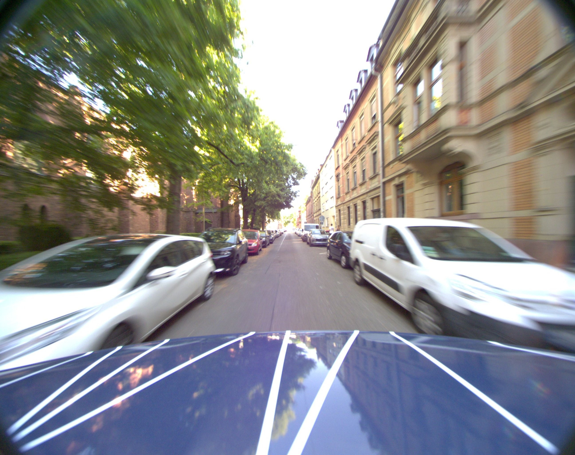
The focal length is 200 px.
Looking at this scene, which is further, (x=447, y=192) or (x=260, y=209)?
(x=260, y=209)

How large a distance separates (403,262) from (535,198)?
484cm

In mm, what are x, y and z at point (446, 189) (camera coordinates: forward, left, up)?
(8533, -6647, 1684)

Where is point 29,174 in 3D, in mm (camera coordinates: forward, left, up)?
(7887, 10133, 2162)

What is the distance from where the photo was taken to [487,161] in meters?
6.27

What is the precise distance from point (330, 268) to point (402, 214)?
21.4 feet

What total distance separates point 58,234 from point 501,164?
59.8 ft

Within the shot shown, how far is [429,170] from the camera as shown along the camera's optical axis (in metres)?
8.72

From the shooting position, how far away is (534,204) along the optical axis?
5.12m

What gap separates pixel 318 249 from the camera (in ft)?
52.9

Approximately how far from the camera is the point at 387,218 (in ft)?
42.4

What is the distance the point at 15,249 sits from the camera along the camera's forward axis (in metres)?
10.6

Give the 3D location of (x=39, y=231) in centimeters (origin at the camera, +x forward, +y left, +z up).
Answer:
(937, 1157, -10)

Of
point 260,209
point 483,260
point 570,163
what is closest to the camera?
point 483,260

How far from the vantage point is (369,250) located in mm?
4717

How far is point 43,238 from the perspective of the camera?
31.0 ft

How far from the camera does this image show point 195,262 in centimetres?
432

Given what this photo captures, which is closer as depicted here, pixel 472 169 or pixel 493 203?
pixel 493 203

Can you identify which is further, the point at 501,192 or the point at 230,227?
the point at 230,227

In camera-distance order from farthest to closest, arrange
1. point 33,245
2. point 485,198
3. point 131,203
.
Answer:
point 33,245 → point 131,203 → point 485,198

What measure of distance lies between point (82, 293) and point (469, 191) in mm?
9877

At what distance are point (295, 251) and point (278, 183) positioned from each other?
15217 millimetres

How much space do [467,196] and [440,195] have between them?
5.18 ft
